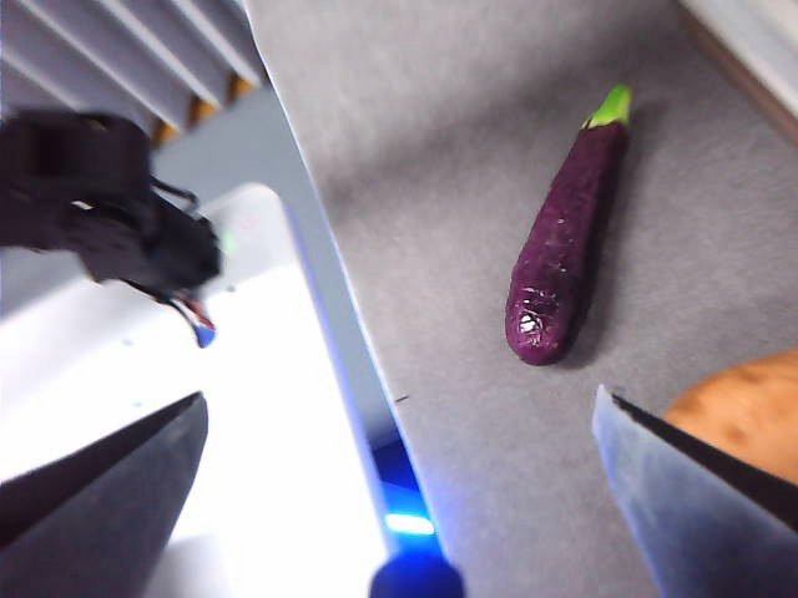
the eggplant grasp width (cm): 3.8
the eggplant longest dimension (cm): 15.1
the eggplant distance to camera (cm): 30.3
